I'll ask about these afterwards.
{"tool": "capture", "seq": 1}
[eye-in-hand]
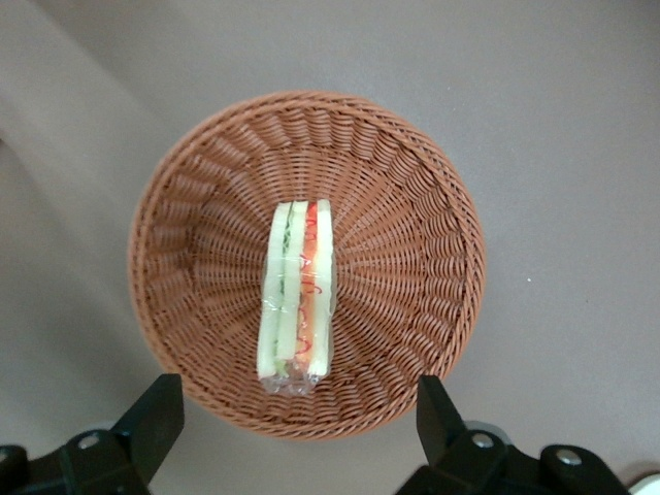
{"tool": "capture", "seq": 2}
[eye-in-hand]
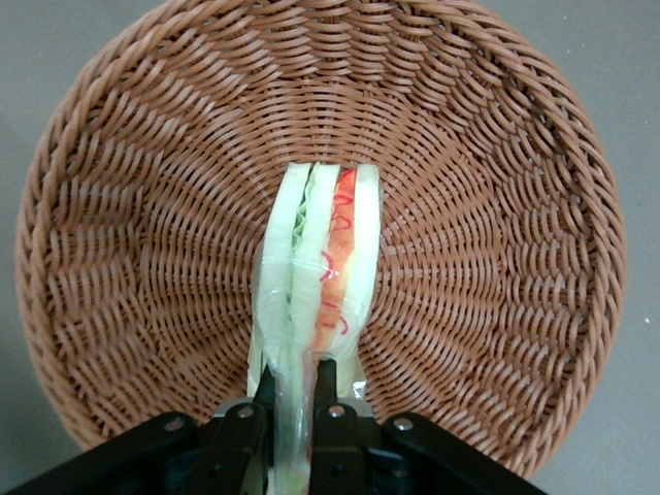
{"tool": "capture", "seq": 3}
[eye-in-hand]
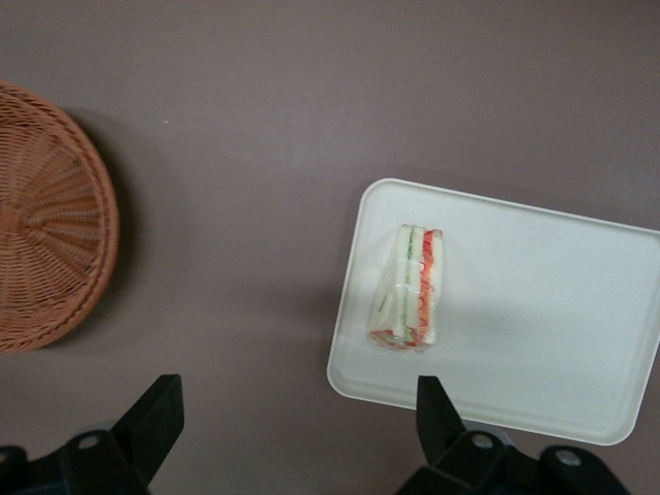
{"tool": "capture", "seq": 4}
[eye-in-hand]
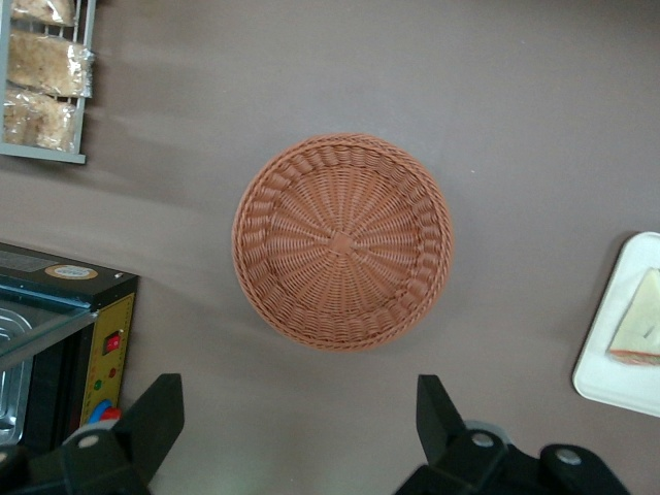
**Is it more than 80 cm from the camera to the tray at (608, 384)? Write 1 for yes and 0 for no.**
0

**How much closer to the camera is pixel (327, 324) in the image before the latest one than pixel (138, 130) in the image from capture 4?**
8.2 cm.

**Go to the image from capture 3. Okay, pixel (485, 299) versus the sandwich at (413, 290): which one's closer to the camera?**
The sandwich at (413, 290).

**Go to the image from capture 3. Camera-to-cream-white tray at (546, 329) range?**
47.6 cm.

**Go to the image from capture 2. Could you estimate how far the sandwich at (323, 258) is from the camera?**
16.5 cm.

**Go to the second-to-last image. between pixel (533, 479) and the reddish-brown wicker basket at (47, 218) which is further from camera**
The reddish-brown wicker basket at (47, 218).

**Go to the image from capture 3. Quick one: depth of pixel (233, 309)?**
48.4 cm.

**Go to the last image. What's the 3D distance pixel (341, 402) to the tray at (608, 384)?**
41.0 cm.

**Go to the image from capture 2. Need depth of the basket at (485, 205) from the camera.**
23.1 cm.

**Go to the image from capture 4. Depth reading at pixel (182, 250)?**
59.3 cm.

